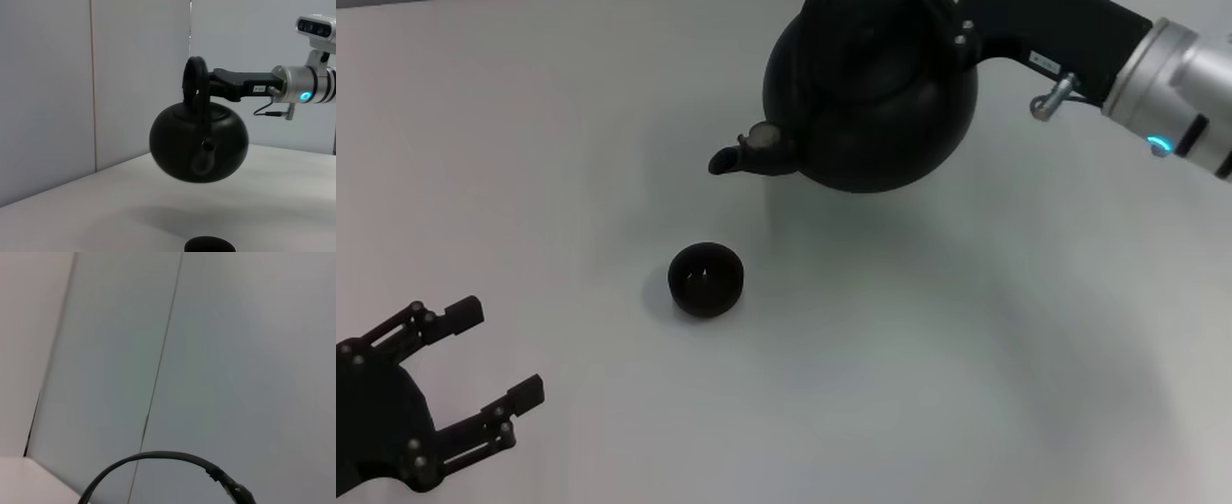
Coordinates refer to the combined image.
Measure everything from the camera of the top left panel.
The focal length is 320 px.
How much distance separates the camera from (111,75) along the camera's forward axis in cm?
67.2

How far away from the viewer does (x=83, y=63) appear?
0.606 m

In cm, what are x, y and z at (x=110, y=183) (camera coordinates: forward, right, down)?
(59.6, -10.0, 10.4)

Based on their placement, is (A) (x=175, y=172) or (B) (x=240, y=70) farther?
(B) (x=240, y=70)

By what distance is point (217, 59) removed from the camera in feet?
3.024

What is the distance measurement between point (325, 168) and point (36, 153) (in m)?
0.578

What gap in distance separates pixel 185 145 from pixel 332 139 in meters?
0.611

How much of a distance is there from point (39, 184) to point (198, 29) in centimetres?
62.8

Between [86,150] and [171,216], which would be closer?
[171,216]

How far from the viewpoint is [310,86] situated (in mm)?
430

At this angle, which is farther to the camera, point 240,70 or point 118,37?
point 240,70

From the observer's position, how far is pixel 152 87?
31.81 inches

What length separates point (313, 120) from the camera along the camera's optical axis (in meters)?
0.826

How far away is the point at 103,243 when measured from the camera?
392 millimetres

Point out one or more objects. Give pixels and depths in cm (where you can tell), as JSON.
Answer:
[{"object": "handle", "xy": [194, 79]}, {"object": "teapot", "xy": [199, 149], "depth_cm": 34.4}]

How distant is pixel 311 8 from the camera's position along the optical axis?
782 millimetres

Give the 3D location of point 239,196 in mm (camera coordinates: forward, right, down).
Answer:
(530, 124, 115)

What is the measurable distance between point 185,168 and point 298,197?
0.893 ft
